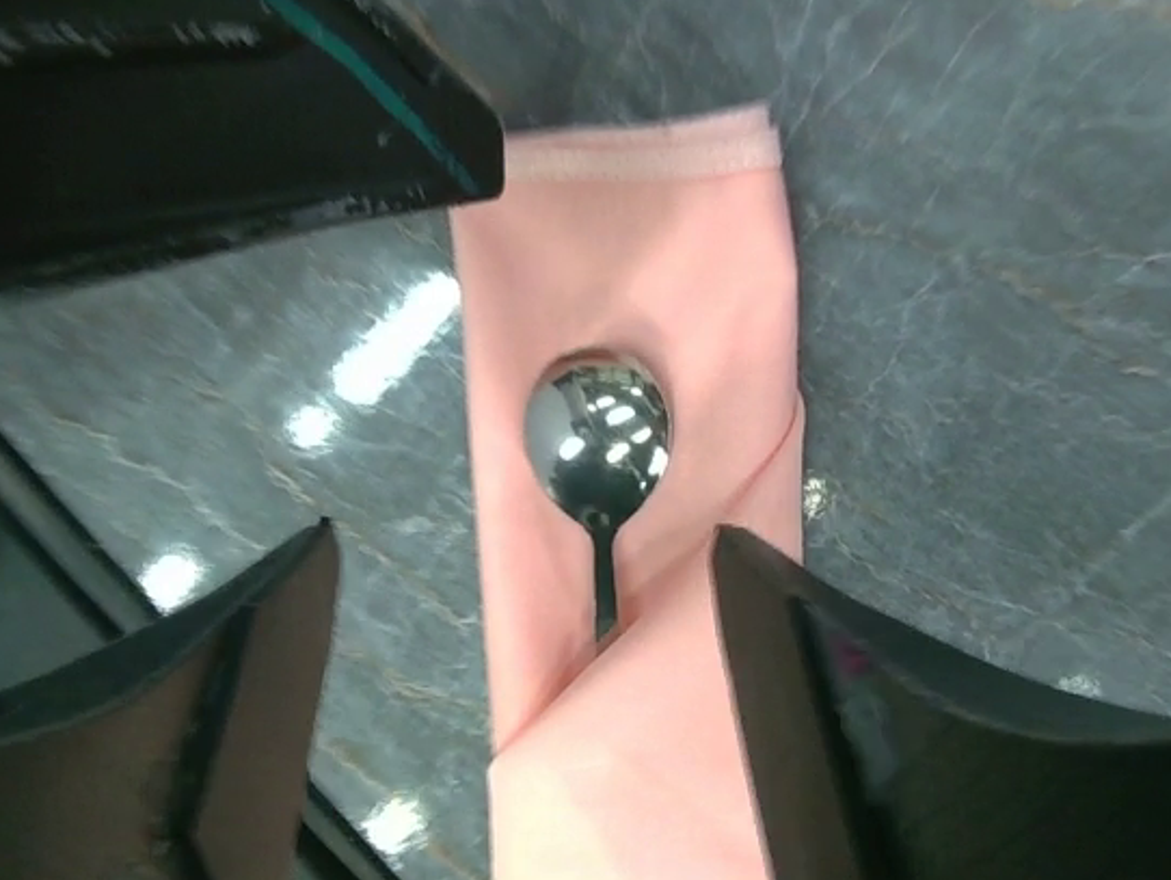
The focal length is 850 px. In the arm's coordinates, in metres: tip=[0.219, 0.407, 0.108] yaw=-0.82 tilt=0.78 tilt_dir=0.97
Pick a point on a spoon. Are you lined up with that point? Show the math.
Spoon: pixel (595, 414)
Where the gripper would land if it went straight down: (581, 484)
Gap right in the image ~ 0.004 m
Gap up in the image ~ 0.019 m
Image right, in the arm's axes = (cos(yaw), sin(yaw)) = (cos(-0.82), sin(-0.82)) = (0.682, -0.731)
Image up, in the arm's axes = (-sin(yaw), cos(yaw)) = (0.731, 0.682)
Move = gap right * image right + gap up * image up = 0.004 * (0.682, -0.731) + 0.019 * (0.731, 0.682) = (0.017, 0.010) m
Target = tip + move = (0.219, 0.407) + (0.017, 0.010) = (0.236, 0.417) m
Distance to move = sqrt(0.017**2 + 0.010**2) = 0.01972 m
Lined up (within 0.02 m)? 0.01972 < 0.02, so yes
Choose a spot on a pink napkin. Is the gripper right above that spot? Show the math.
Pink napkin: pixel (638, 241)
Where the gripper would land if it went straight down: (581, 484)
Gap right in the image ~ 0.014 m
Gap up in the image ~ 0.059 m
Image right, in the arm's axes = (cos(yaw), sin(yaw)) = (cos(-0.82), sin(-0.82)) = (0.682, -0.731)
Image up, in the arm's axes = (-sin(yaw), cos(yaw)) = (0.731, 0.682)
Move = gap right * image right + gap up * image up = 0.014 * (0.682, -0.731) + 0.059 * (0.731, 0.682) = (0.053, 0.030) m
Target = tip + move = (0.219, 0.407) + (0.053, 0.030) = (0.272, 0.437) m
Distance to move = sqrt(0.053**2 + 0.030**2) = 0.061 m
Lined up (within 0.02 m)? 0.061 >= 0.02, so no
